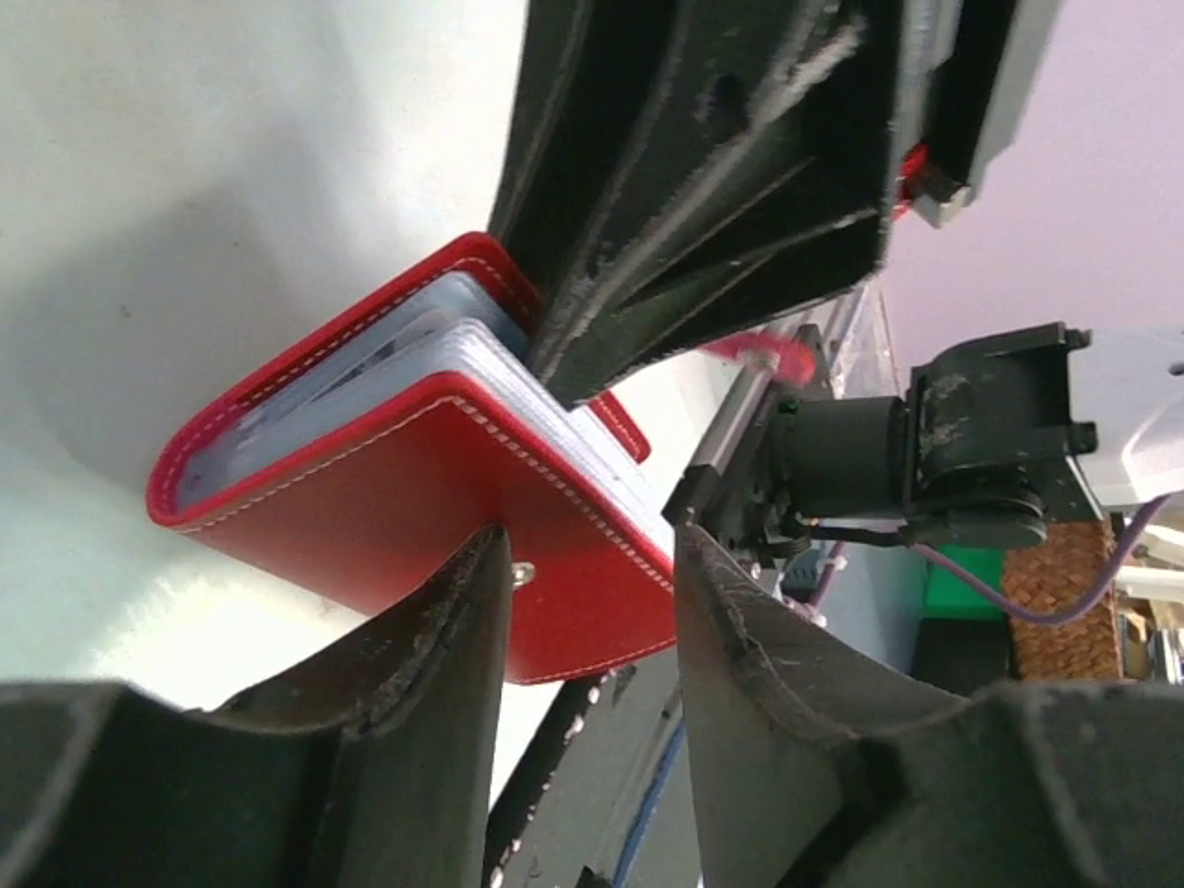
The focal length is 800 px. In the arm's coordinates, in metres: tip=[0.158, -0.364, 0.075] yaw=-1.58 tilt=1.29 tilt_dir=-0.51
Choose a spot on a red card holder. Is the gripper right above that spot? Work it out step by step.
Red card holder: pixel (350, 517)
Where the gripper would land: (582, 541)
Offset right in the picture ≈ -0.029 m
Offset up in the picture ≈ 0.005 m
Picture right, in the arm's axes = (cos(yaw), sin(yaw)) = (cos(-1.58), sin(-1.58)) = (-0.009, -1.000)
Picture up, in the arm's axes = (-sin(yaw), cos(yaw)) = (1.000, -0.009)
Move = offset right × picture right + offset up × picture up = -0.029 × (-0.009, -1.000) + 0.005 × (1.000, -0.009) = (0.005, 0.029) m
Goal = tip + move = (0.158, -0.364) + (0.005, 0.029) = (0.163, -0.335) m
Distance to move = √(0.005² + 0.029²) = 0.029 m
Lined up (within 0.02 m)? 0.029 ≥ 0.02, so no
